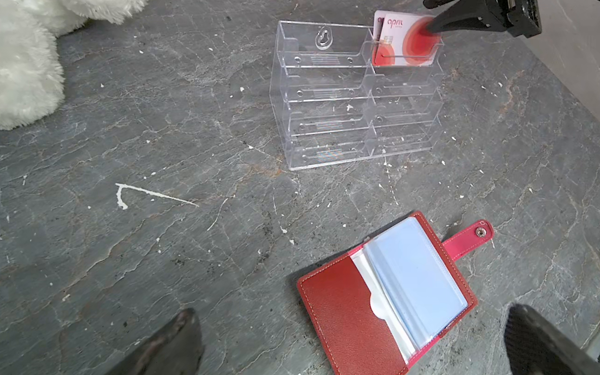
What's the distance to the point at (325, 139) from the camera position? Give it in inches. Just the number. 14.4
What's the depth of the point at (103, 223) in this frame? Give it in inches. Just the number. 11.5
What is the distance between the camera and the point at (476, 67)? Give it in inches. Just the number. 19.6
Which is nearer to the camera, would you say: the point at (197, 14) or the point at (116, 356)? point at (116, 356)
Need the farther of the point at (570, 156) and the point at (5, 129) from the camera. point at (570, 156)
